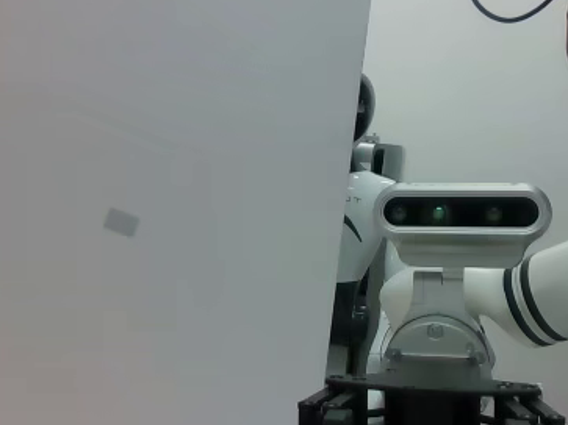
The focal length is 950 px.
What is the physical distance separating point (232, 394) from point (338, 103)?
28.0 centimetres

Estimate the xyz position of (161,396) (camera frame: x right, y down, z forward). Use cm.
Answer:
(-11.2, 16.9, 86.6)

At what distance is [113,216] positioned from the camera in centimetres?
87.1

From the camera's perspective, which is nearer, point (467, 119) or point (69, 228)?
point (69, 228)

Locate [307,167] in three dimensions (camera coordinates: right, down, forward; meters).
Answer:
(0.021, -0.040, 0.855)

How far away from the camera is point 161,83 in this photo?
869mm

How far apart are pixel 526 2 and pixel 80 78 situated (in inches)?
88.78

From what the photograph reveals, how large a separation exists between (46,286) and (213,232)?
0.540 ft

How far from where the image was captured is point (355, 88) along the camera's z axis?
853 mm

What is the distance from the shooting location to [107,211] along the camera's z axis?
2.861ft

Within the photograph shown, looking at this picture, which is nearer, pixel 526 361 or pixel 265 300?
pixel 265 300

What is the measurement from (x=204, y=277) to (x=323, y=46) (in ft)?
0.768

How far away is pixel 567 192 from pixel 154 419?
86.68 inches

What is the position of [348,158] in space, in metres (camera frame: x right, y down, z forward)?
(0.057, -0.048, 0.851)

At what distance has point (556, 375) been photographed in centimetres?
294.1

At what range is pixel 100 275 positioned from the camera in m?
0.872

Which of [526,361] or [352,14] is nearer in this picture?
[352,14]

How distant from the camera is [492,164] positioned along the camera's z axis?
9.388ft

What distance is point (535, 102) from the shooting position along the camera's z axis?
2.843 metres

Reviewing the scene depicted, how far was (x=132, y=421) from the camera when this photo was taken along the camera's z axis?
86.8 centimetres

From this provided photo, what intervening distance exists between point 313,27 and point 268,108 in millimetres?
82
